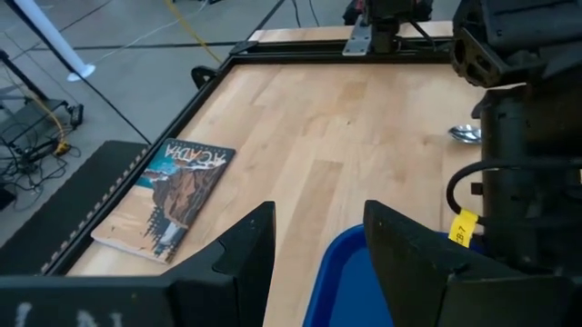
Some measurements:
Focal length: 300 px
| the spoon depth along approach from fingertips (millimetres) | 329 |
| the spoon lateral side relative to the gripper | right |
